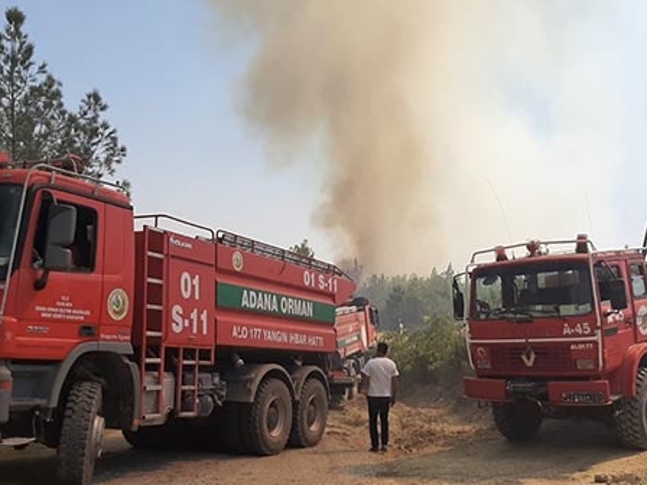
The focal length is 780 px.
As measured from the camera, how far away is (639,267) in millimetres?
10631

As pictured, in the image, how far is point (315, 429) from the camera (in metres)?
11.4

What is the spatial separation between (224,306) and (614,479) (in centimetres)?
487

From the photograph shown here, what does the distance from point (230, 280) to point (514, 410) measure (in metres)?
4.47

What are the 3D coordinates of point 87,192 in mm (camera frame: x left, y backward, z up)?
(2275, -7652, 481)

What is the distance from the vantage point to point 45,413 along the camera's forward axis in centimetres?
698

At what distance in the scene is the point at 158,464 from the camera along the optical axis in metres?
9.59

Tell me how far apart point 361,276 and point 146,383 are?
41.7m

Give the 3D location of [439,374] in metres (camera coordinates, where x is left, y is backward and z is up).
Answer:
(-2.54, -16.81, -2.89)

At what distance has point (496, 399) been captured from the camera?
9.94 metres

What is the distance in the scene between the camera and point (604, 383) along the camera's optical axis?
358 inches

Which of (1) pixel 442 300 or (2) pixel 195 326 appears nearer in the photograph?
(2) pixel 195 326

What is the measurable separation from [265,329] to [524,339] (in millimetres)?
3393

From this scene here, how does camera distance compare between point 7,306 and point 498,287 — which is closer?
point 7,306

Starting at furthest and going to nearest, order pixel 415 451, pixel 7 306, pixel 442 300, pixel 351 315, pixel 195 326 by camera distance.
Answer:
1. pixel 442 300
2. pixel 351 315
3. pixel 415 451
4. pixel 195 326
5. pixel 7 306

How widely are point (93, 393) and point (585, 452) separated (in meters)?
6.20

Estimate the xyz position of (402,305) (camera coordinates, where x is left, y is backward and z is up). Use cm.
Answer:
(-715, -7000, -570)

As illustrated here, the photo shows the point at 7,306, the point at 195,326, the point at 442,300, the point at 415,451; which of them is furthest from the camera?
the point at 442,300

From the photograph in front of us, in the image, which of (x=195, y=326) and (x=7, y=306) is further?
(x=195, y=326)

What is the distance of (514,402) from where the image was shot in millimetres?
9879

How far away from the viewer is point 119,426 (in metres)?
7.84

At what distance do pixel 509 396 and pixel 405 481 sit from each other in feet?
7.02

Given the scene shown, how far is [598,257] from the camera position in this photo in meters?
9.76
